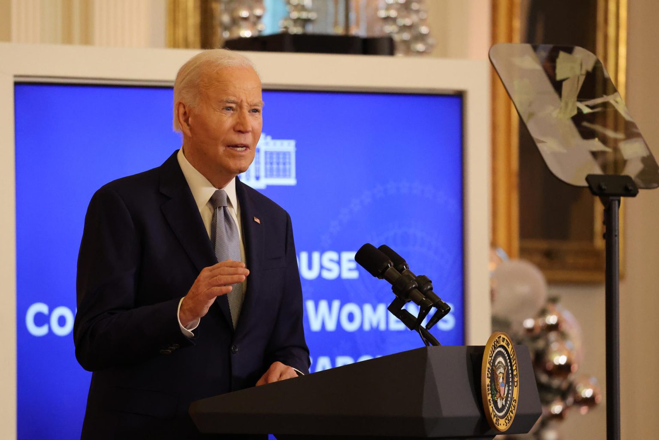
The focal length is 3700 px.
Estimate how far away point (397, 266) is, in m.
6.703
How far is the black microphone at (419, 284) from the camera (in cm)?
668.5
